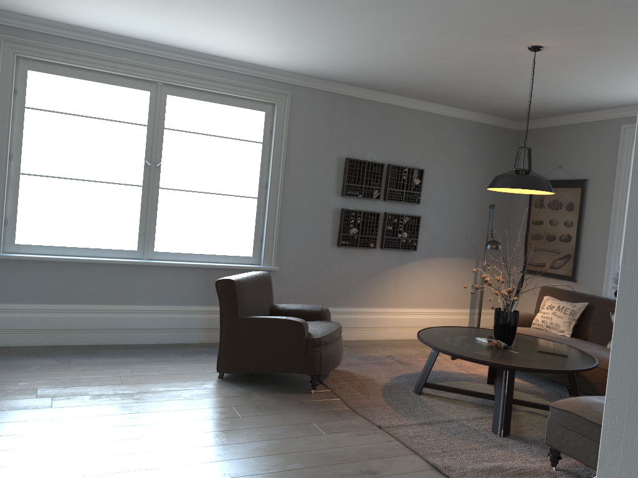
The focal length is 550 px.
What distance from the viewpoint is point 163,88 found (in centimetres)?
511

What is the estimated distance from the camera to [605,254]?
19.0ft

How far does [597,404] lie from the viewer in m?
3.07

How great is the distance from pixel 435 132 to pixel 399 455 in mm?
4181

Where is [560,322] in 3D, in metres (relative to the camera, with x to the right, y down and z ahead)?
(2.28, 0.83, 5.23)

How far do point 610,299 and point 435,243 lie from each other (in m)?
2.02

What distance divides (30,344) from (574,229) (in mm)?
5564

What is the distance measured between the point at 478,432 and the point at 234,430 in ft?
5.25

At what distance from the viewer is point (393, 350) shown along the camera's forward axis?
580 centimetres

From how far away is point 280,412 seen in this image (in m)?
3.71

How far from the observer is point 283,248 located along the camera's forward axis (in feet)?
18.7

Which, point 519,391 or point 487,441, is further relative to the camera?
point 519,391

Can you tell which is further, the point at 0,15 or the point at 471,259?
the point at 471,259

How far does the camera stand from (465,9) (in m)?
3.52

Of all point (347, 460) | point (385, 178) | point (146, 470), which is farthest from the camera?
point (385, 178)

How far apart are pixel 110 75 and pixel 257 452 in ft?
11.7

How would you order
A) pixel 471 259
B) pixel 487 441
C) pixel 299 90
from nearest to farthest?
1. pixel 487 441
2. pixel 299 90
3. pixel 471 259

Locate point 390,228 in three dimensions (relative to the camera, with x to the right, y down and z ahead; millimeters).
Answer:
(804, -82, 6174)

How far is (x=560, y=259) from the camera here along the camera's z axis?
627cm

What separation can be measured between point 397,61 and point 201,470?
361 cm

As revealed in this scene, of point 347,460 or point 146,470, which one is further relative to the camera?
point 347,460

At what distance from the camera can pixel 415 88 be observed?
5707 mm

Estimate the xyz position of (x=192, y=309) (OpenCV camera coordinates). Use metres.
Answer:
(-1.22, 0.71, 5.33)
